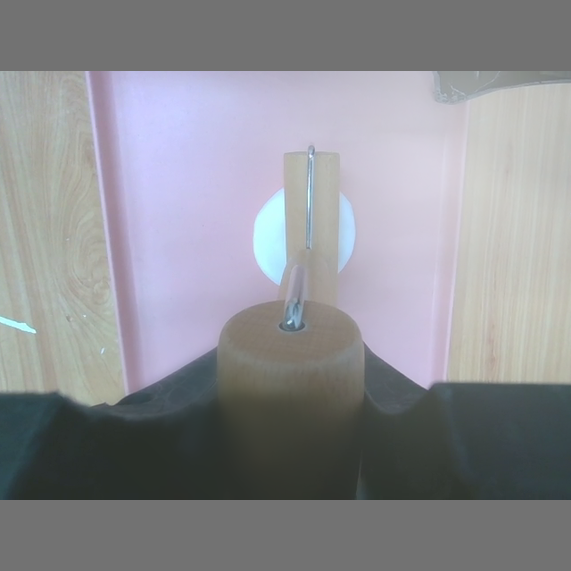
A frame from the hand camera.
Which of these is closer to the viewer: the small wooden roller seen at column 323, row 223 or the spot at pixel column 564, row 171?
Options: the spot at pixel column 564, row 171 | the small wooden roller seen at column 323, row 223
the small wooden roller seen at column 323, row 223
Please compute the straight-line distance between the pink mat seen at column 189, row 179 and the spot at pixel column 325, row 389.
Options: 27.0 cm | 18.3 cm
18.3 cm
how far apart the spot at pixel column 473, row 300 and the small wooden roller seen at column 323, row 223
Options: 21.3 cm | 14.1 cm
14.1 cm
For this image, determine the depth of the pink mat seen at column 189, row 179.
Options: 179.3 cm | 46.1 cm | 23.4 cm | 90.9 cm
23.4 cm
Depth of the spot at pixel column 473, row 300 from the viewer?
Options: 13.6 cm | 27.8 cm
27.8 cm
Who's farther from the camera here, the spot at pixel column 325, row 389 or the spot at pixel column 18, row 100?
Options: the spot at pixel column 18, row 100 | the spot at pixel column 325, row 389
the spot at pixel column 18, row 100
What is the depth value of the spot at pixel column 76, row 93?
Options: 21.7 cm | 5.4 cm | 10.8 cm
21.7 cm
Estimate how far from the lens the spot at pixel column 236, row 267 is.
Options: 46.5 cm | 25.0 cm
25.0 cm
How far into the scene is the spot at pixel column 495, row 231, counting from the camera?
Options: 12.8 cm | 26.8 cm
26.8 cm
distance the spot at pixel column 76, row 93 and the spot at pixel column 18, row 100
2.9 cm.
